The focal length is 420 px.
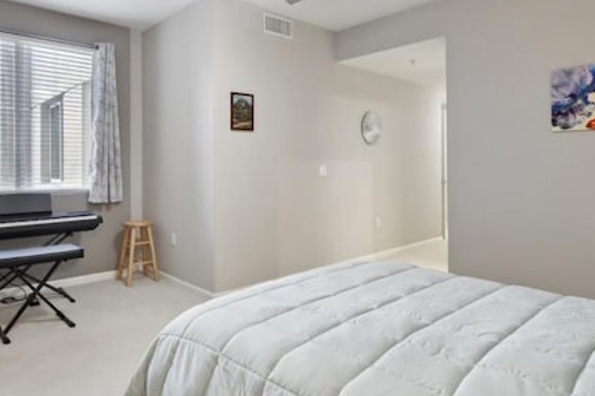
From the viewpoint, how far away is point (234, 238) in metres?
3.69

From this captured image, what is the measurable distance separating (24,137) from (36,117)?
0.75ft

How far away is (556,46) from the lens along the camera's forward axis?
316cm

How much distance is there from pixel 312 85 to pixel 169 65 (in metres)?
1.47

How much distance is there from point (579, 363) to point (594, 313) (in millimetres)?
580

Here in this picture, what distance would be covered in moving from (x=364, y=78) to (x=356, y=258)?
2.09m

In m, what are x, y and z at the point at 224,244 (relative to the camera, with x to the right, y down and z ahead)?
(-0.65, 0.40, 3.62)

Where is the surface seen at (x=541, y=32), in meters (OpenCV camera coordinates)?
(1.76, -1.22, 3.21)

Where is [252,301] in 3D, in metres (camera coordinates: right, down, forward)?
(-0.19, 0.42, 1.75)

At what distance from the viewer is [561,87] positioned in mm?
3161

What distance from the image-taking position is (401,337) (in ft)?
4.81

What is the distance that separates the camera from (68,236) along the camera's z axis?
372cm

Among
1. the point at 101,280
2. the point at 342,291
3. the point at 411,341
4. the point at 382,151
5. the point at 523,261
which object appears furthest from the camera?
the point at 382,151

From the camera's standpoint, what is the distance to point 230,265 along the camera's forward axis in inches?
145

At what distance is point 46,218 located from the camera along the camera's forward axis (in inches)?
129

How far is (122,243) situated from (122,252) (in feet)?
0.44

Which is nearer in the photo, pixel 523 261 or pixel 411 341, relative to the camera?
pixel 411 341

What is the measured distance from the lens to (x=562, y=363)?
1310 mm

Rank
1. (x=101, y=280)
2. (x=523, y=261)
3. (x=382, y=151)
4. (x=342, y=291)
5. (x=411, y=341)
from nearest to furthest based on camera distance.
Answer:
(x=411, y=341) → (x=342, y=291) → (x=523, y=261) → (x=101, y=280) → (x=382, y=151)

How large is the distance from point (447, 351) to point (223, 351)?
0.71 metres

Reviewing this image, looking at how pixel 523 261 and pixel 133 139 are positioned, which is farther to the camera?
pixel 133 139

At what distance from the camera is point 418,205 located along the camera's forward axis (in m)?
5.94
